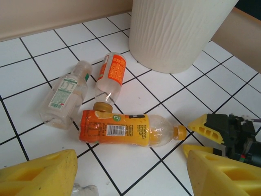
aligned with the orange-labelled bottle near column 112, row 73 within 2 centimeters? no
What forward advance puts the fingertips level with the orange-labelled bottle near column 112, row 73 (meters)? 0.277 meters.
